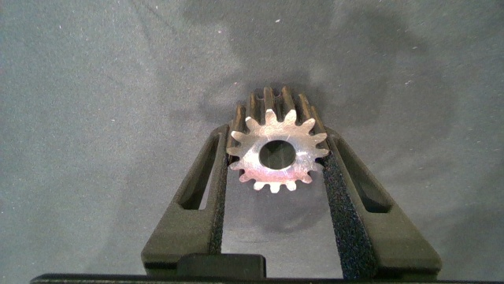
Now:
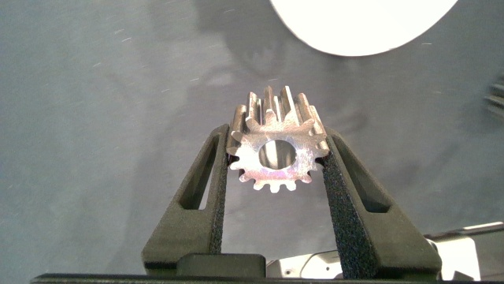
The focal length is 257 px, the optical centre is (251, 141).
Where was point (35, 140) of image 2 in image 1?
out of view
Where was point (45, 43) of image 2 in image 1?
out of view
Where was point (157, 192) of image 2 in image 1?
[164, 197]
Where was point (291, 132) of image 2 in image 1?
moved
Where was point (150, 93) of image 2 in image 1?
[187, 36]
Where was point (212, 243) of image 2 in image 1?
on the gripper
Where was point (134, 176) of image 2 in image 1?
[133, 169]
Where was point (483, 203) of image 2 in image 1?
out of view
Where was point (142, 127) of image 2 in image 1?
[161, 95]
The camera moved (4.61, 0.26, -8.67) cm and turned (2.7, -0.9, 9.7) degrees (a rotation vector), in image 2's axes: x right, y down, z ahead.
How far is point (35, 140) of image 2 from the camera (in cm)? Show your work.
Same point in image 1: out of view, so can't triangulate
Depth ~ 21.3 cm
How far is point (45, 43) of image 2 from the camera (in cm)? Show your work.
Same point in image 1: out of view, so can't triangulate
Depth ~ 17.7 cm
